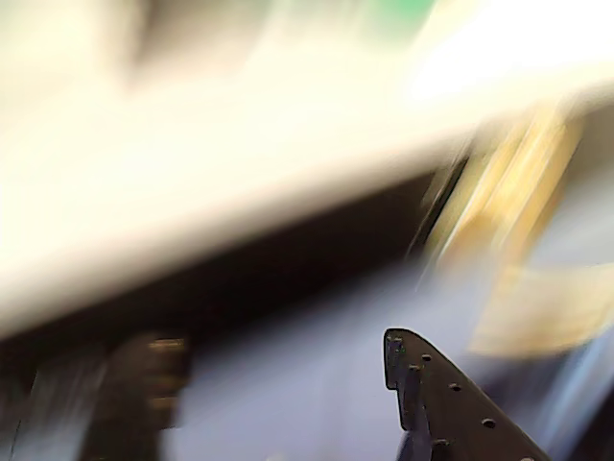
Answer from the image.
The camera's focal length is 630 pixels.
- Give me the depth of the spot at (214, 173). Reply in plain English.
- Along the camera's viewing axis, the spot at (214, 173) is 18.9 centimeters out.
